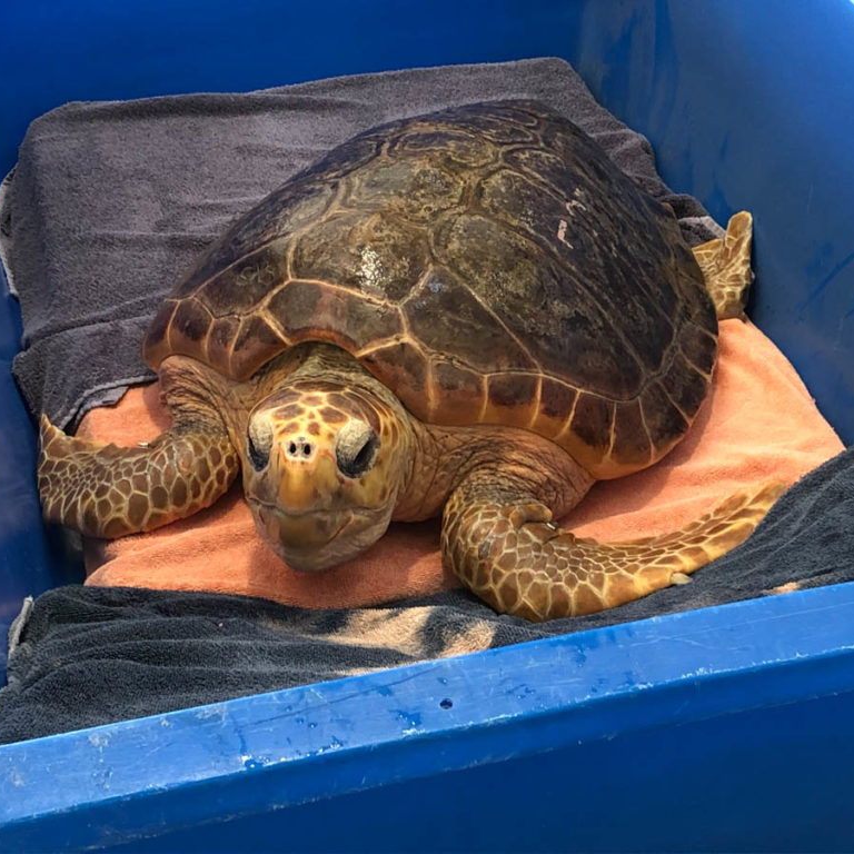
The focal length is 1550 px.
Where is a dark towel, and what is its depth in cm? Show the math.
Pixel: (189, 190)
Endpoints: (7, 270), (576, 77)
Apparent size = sqrt((576 - 7)^2 + (270 - 77)^2) = 601 px
Actual size ≈ 74.6 cm
Depth = focal length * actual size / apparent size = 1550 * 74.6 / 601 = 192.4 cm
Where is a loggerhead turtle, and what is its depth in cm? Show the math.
Pixel: (437, 364)
Endpoints: (45, 432), (738, 313)
Apparent size = sqrt((738 - 45)^2 + (432 - 313)^2) = 703 px
Actual size ≈ 65.5 cm
Depth = focal length * actual size / apparent size = 1550 * 65.5 / 703 = 144.4 cm
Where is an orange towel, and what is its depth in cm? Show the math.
Pixel: (408, 554)
Endpoints: (90, 565), (830, 428)
Apparent size = sqrt((830 - 90)^2 + (565 - 428)^2) = 753 px
Actual size ≈ 74.3 cm
Depth = focal length * actual size / apparent size = 1550 * 74.3 / 753 = 152.9 cm
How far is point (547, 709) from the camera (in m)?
0.99
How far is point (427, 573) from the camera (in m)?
1.43
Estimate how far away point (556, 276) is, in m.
1.47
